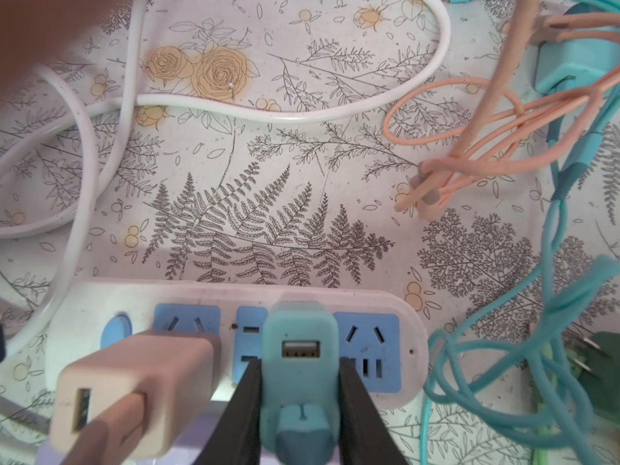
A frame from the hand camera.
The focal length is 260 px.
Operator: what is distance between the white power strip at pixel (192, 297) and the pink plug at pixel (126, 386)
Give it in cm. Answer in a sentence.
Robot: Measured in 3D, the distance from the white power strip at pixel (192, 297) to the pink plug at pixel (126, 386) is 5.3 cm.
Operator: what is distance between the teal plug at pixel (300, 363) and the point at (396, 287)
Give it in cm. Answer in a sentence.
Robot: Measured in 3D, the distance from the teal plug at pixel (300, 363) to the point at (396, 287) is 9.8 cm.
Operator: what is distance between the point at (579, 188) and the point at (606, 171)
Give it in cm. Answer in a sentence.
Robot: Measured in 3D, the distance from the point at (579, 188) to the point at (606, 171) is 2.3 cm.
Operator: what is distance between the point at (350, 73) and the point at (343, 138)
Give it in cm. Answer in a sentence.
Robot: Measured in 3D, the distance from the point at (350, 73) to the point at (343, 138) is 4.8 cm.
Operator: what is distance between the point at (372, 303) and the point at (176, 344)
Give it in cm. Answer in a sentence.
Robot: Measured in 3D, the distance from the point at (372, 303) to the point at (176, 344) is 9.2 cm.
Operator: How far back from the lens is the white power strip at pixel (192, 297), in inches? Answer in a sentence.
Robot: The white power strip at pixel (192, 297) sits 5.2 in from the camera.
